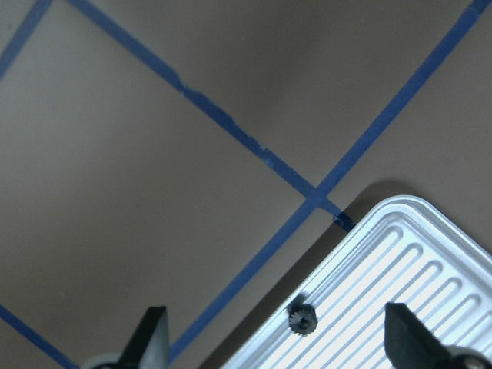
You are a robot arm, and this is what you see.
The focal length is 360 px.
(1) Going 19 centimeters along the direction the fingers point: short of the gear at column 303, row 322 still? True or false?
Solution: False
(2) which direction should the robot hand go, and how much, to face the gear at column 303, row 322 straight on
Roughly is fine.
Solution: To aim the arm at the gear at column 303, row 322, jog it 3 centimeters right and 6 centimeters down.
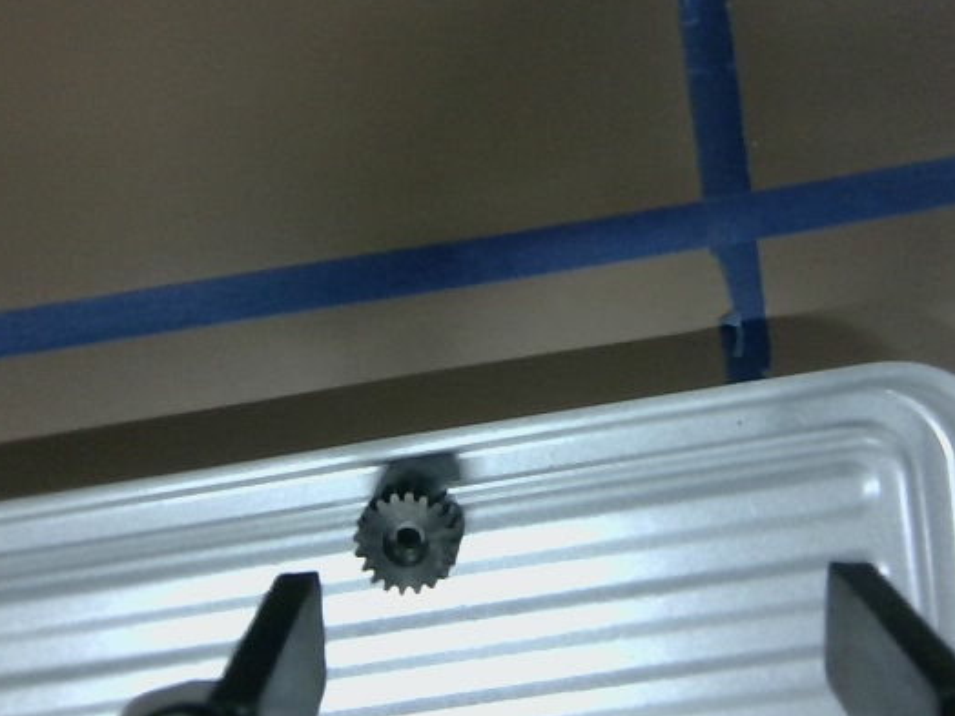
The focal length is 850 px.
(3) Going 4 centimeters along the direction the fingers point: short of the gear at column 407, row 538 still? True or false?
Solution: False
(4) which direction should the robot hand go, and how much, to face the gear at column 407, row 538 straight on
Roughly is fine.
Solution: To aim the arm at the gear at column 407, row 538, jog it 3 centimeters left and 0 centimeters up.
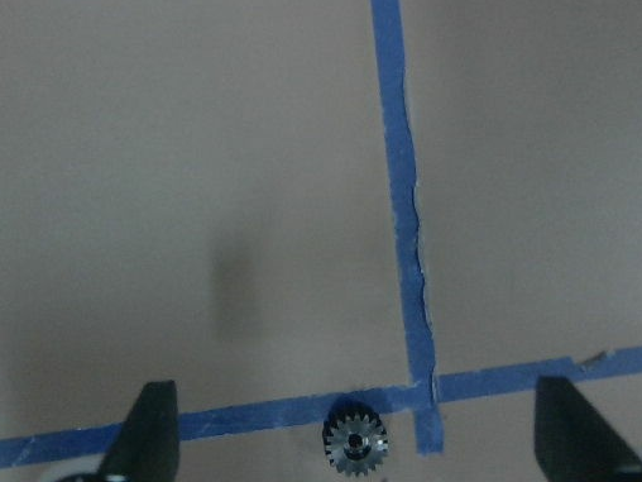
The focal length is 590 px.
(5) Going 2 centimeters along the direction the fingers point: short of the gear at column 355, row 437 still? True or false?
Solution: True
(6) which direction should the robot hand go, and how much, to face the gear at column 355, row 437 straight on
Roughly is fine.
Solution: To aim the arm at the gear at column 355, row 437, jog it 0 centimeters right and 3 centimeters down.
